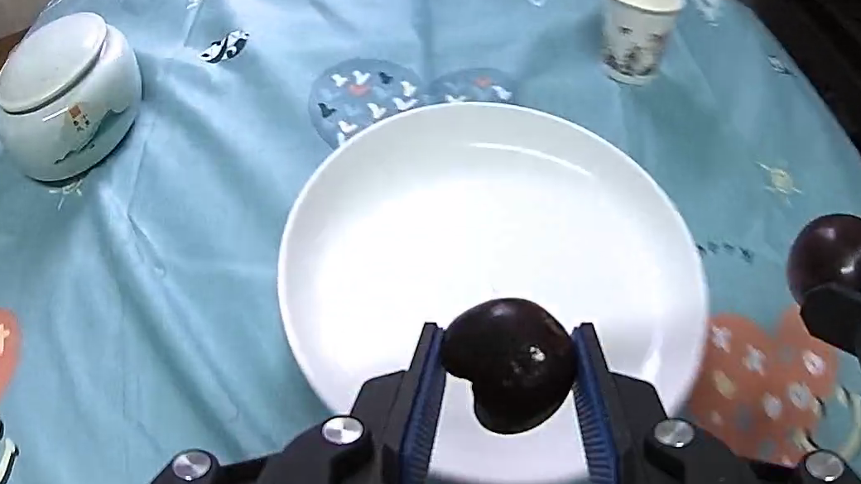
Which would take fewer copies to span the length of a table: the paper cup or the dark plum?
The paper cup
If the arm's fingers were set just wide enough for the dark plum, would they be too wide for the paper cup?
No
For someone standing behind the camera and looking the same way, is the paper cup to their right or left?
Right
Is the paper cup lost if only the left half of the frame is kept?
Yes
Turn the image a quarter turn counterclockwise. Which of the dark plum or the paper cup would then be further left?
The paper cup
